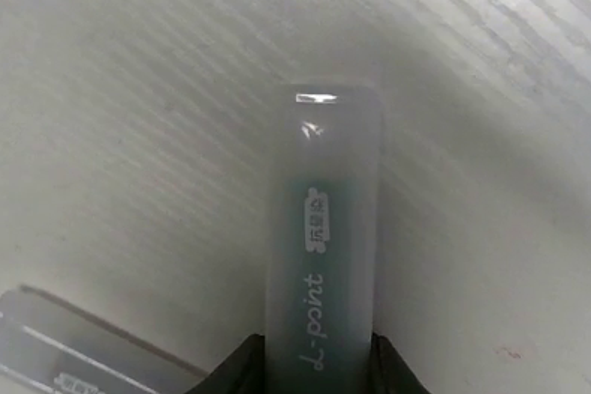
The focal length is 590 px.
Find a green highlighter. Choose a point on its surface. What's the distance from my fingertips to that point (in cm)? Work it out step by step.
Where the fingertips would meet: at (319, 350), depth ≈ 14.9 cm
Green highlighter: at (329, 132), depth ≈ 11.4 cm
Forward = object depth − fingertip depth = 11.4 − 14.9 = -3.5 cm
Right of the fingertips ≈ 0.3 cm
Down from the fingertips ≈ -4.6 cm
Straight-line distance = √(forward² + right² + down²) = √((-3.5)² + 0.3² + (-4.6)²) = 5.8 cm
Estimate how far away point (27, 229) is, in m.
0.14
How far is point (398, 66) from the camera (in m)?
0.12
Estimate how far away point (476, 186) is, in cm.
13.2
